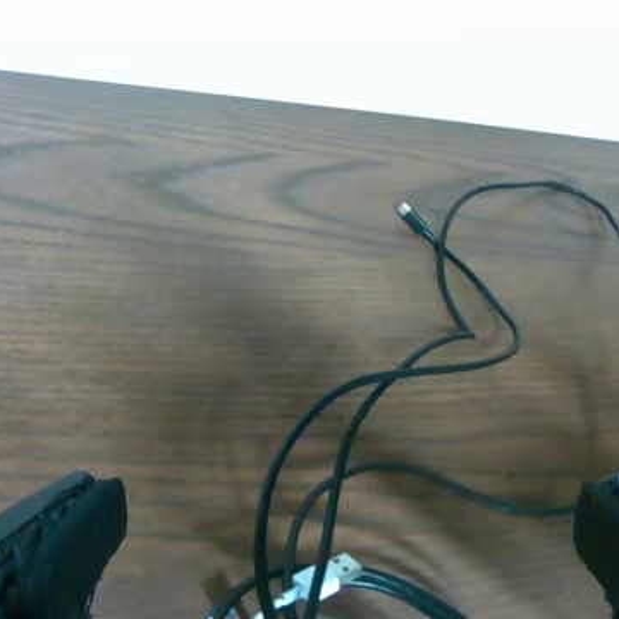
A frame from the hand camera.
Prompt: How far does the camera sit from the white plug? Roughly is fine.
Response: The camera depth at the white plug is 0.28 m.

Prompt: In the gripper's camera frame: up or down to point at the white plug?
Response: In the wrist camera image, pointing straight at the white plug requires the gripper to move down.

